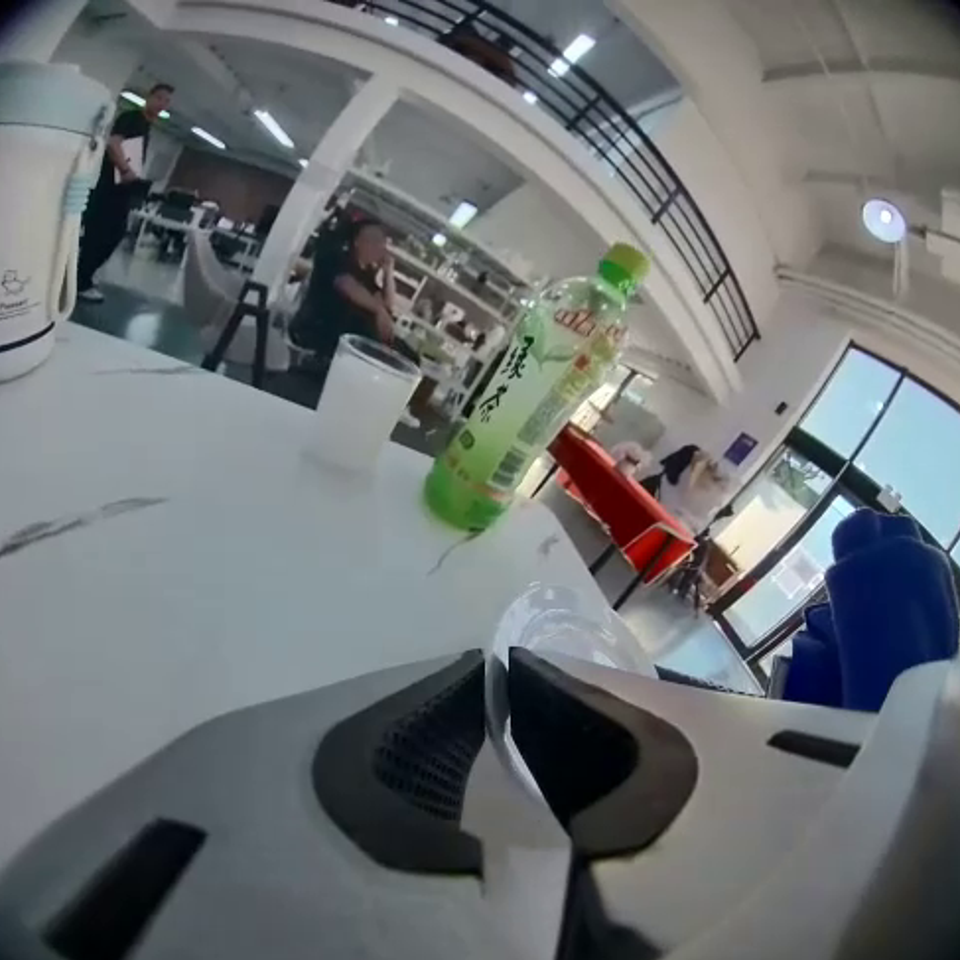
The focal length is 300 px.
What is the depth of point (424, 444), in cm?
221.9
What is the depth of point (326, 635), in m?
0.113
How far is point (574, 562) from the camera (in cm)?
29.9
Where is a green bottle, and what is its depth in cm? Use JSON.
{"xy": [527, 397], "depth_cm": 17.3}
